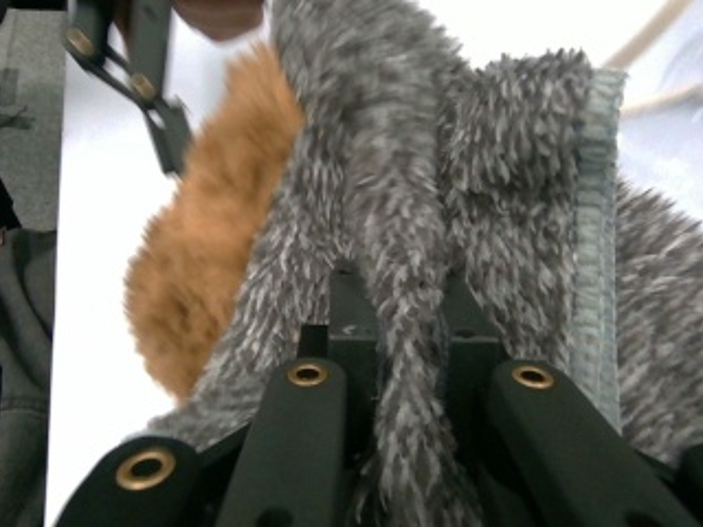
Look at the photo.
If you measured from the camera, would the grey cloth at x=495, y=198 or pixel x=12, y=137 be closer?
The grey cloth at x=495, y=198.
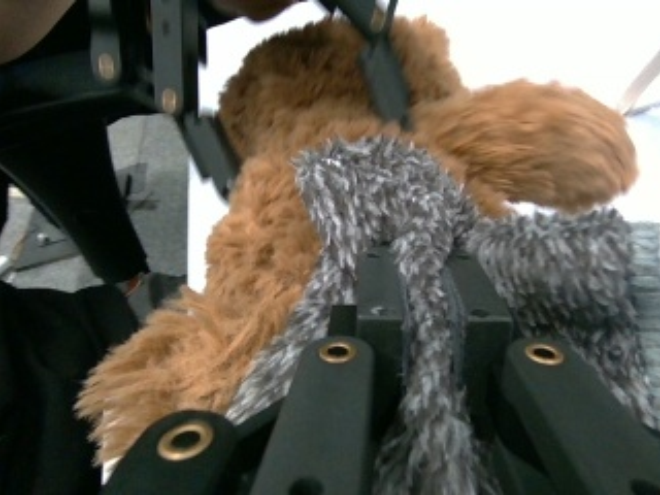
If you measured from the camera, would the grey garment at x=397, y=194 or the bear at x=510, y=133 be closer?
The grey garment.
